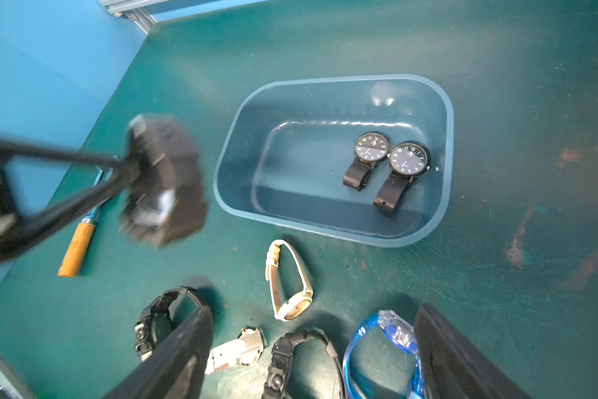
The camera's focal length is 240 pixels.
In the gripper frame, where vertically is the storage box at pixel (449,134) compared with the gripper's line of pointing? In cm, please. 3.7cm up.
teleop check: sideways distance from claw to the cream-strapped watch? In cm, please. 2.2cm left.
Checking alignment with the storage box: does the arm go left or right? Right.
